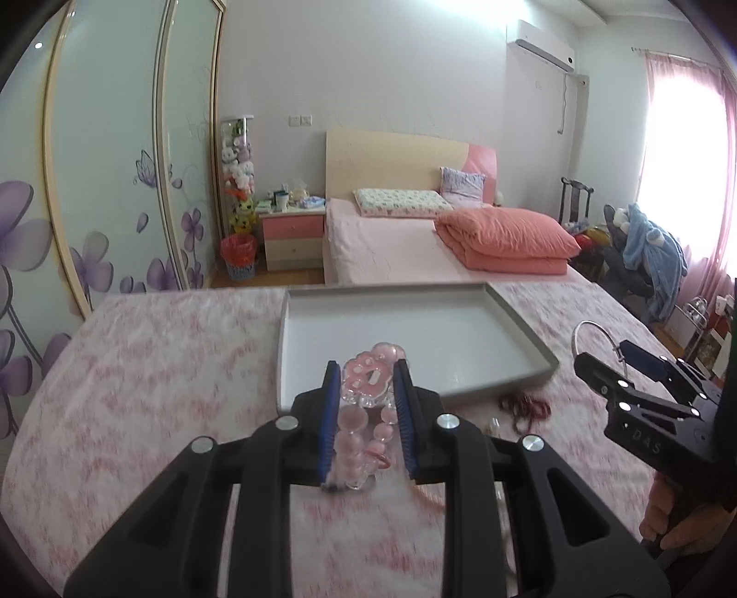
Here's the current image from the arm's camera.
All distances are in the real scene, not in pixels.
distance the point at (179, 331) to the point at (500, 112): 280 cm.
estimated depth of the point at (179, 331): 34 cm.
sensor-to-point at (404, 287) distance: 43 cm.
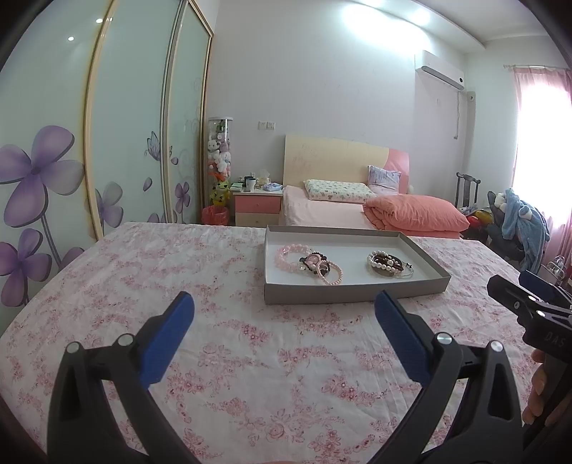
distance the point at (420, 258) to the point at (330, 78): 230 cm.
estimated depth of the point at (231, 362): 20 cm.
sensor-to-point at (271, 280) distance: 34 cm.
